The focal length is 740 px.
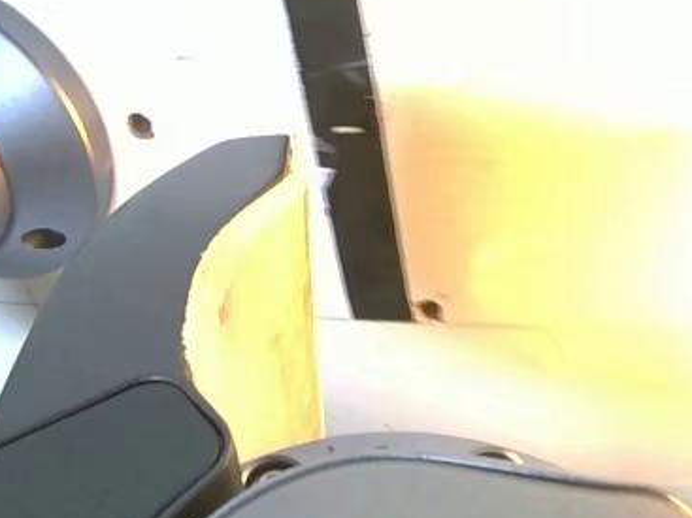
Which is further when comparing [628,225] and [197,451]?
[628,225]

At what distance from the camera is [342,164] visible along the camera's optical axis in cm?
20.6

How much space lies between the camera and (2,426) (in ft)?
0.239

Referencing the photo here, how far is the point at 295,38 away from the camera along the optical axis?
0.609 ft

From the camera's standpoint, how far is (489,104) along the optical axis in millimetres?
186

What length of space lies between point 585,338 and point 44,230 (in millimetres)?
171

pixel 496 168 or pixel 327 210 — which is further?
pixel 327 210

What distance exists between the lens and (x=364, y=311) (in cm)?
23.9

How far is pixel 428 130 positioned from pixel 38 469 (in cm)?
14.6

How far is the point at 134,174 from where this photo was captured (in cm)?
22.5

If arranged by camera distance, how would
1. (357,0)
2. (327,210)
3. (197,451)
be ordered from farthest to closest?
1. (327,210)
2. (357,0)
3. (197,451)

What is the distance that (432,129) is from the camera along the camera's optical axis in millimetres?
193

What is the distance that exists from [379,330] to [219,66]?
100 mm

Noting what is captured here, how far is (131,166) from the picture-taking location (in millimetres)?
223

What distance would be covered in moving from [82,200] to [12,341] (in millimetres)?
106

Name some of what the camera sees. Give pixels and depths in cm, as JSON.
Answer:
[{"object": "tape strip", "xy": [334, 64], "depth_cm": 18.8}]

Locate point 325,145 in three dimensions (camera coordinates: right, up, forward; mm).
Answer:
(-6, 32, 204)

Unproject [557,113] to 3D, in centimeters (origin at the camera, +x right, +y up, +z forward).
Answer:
(5.2, 3.6, 18.4)
